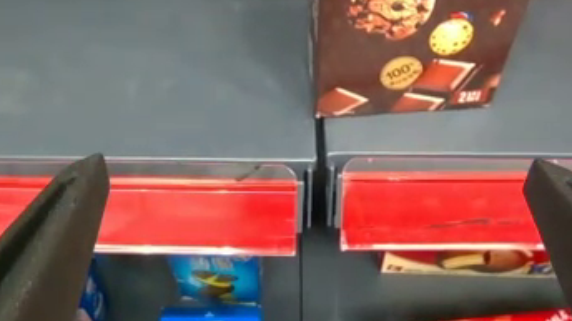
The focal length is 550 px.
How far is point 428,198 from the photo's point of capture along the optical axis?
28.8 cm

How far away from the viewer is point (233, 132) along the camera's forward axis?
0.289m

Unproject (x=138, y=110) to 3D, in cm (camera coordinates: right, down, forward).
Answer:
(-8.0, -2.7, 29.7)

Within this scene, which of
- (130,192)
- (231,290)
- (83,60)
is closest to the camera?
(130,192)

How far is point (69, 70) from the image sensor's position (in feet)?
1.037

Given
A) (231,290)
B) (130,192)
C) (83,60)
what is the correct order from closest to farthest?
1. (130,192)
2. (83,60)
3. (231,290)

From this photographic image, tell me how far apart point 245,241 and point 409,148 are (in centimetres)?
10.1

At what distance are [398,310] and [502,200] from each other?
44.0 centimetres

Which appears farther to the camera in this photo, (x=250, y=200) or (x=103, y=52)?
(x=103, y=52)

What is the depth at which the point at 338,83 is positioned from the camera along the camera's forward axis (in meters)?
0.278

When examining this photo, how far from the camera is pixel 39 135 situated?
283 millimetres

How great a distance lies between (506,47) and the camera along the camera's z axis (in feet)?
0.924

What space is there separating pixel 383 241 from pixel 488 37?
118 mm

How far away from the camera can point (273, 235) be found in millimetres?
289

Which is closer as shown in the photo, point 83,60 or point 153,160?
point 153,160

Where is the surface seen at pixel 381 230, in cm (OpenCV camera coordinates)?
(5.2, 3.8, 29.5)

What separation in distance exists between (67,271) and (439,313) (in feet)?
2.176

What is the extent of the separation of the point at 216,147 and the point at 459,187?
0.422 feet

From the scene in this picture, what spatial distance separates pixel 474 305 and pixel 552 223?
2.089ft

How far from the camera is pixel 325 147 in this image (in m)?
0.289

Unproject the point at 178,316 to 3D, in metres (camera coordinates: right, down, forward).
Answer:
(-0.109, 0.159, 0.543)

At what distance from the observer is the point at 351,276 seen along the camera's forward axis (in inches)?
28.50

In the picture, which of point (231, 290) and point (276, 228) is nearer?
point (276, 228)
